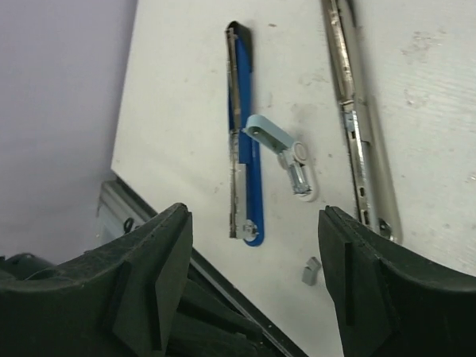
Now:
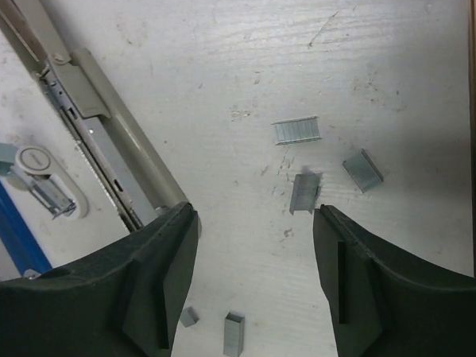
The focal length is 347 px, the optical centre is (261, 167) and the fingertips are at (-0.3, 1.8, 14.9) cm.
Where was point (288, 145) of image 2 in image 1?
out of view
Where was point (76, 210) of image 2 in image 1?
[309, 195]
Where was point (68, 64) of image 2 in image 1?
[362, 103]
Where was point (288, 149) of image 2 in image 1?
out of view
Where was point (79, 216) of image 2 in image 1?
[308, 200]
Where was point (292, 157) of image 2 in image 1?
out of view
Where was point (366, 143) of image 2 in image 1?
out of view
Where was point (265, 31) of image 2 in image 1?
out of view
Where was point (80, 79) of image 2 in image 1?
[364, 115]
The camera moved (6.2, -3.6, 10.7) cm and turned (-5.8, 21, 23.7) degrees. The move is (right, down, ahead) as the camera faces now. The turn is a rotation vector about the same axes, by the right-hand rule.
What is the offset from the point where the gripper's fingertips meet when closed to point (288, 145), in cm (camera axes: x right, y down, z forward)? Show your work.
Match in image 1: out of view, so can't triangulate
Depth by eye ≈ 20.4 cm
Right of the camera = (x - centre x) * depth / focal length = (288 - 261) * 20.4 / 347 = 1.6 cm
Down from the camera = (y - centre y) * depth / focal length = (145 - 167) * 20.4 / 347 = -1.3 cm
From the fingertips = (right, down, depth) - fingertips = (1.6, -1.3, 20.4) - (-0.3, 1.8, 14.9) = (1.9, -3.1, 5.5) cm
Would the fingertips close on that exact spot? no
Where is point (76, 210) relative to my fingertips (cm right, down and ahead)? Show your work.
Match in image 1: (309, 195)
Lens distortion: small
Corrected for the turn = (309, 195) rotated by (5.8, -21, -23.7) degrees = (184, 165)
Disparity in x = 184 - 76 = 108 px
Pixels from centre = 184 - 261 = -77 px
Depth = (focal length * move right - pixels from centre * move ahead) / disparity = (347 * 6.2 - (-77) * 10.7) / 108 = (2151.4 - (-823.9)) / 108 = 2975.3 / 108 = 27.5 cm
Right of the camera ≈ -14.8 cm
Down from the camera ≈ 3.5 cm
From the fingertips = (right, down, depth) - fingertips = (-14.8, 3.5, 27.5) - (-0.3, 1.8, 14.9) = (-14.5, 1.7, 12.6) cm
Would the fingertips close on that exact spot? no
